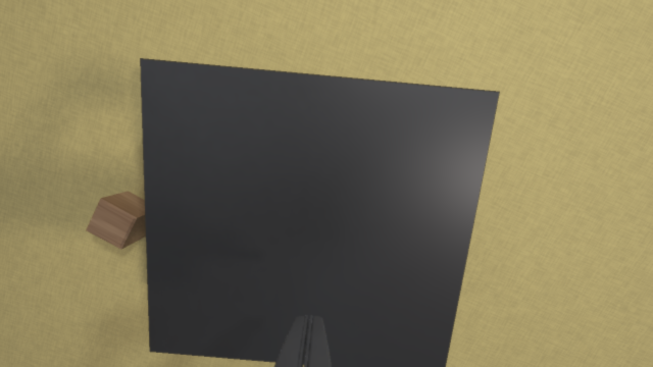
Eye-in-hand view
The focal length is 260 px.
Q: Which one's nearer, the box at <307, 210> or the cube at <118, 219>? Format: JSON
A: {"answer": "box"}
Q: Which one's nearer, pixel <190, 82> or pixel <506, 125>? Format: JSON
A: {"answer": "pixel <190, 82>"}
Q: Which one's nearer, pixel <479, 22> or pixel <144, 315>? Format: JSON
A: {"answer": "pixel <479, 22>"}
Q: Which one's nearer, pixel <99, 312> or pixel <408, 104>? Format: JSON
A: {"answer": "pixel <408, 104>"}
Q: Pixel <267, 351> is less than 130 mm from camera, true? Format: JSON
A: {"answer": false}
Q: How far apart, point to point, are the cube at <118, 219> and the box at <307, 210>? Answer in mm. Format: JSON
A: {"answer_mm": 160}
